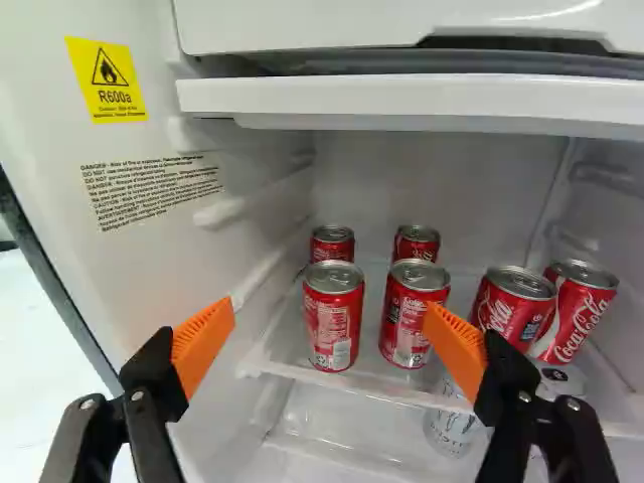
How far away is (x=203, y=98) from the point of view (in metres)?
0.129

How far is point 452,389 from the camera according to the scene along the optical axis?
27.0 centimetres

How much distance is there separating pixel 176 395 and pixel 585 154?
1.659 ft

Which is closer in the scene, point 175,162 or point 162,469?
point 162,469

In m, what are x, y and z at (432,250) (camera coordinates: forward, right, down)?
(0.298, 0.125, -0.003)

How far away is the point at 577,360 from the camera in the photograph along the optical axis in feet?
0.893

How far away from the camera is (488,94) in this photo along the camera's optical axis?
0.336 feet

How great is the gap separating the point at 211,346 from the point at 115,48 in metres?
0.160

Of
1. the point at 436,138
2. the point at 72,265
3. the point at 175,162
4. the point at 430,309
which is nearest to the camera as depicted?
the point at 72,265

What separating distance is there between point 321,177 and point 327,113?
0.300m

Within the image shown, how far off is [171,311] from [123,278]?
4.2 cm

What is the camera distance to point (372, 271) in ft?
1.442

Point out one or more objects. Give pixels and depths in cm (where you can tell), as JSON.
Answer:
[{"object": "red can", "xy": [505, 308], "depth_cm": 20.7}, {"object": "leaning can", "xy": [575, 314], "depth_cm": 22.4}, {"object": "clear shelf", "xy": [303, 372]}]

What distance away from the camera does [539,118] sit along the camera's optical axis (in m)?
0.103

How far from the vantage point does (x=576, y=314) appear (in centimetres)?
22.4

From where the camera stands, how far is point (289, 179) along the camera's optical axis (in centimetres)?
31.4

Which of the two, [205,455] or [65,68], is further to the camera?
[205,455]

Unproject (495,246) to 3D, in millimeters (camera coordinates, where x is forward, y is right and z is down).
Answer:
(401, 275, -11)
